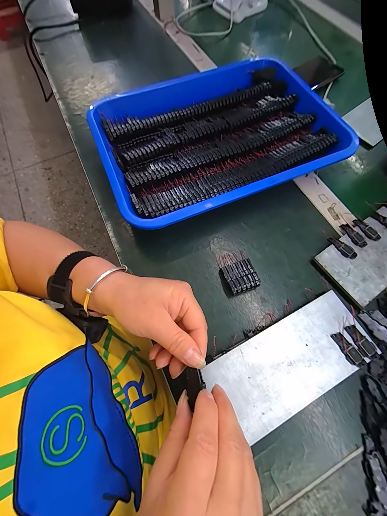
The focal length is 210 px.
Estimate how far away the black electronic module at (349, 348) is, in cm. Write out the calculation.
Endpoints: (336, 333), (360, 366)
Physical size ~ 4.5 cm
Size in the image = sqrt((360 - 336)**2 + (366 - 333)**2) = 41 px
Distance from the camera = focal length * physical size / size in the image = 210 * 4.5 / 41 = 23.0 cm
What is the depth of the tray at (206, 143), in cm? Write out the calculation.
Endpoints: (120, 213), (352, 129)
Physical size ~ 40.1 cm
Size in the image = sqrt((352 - 120)**2 + (213 - 129)**2) = 247 px
Distance from the camera = focal length * physical size / size in the image = 210 * 40.1 / 247 = 34.1 cm
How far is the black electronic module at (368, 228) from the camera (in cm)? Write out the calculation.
Endpoints: (355, 219), (378, 240)
Physical size ~ 4.4 cm
Size in the image = sqrt((378 - 355)**2 + (240 - 219)**2) = 31 px
Distance from the camera = focal length * physical size / size in the image = 210 * 4.4 / 31 = 29.8 cm
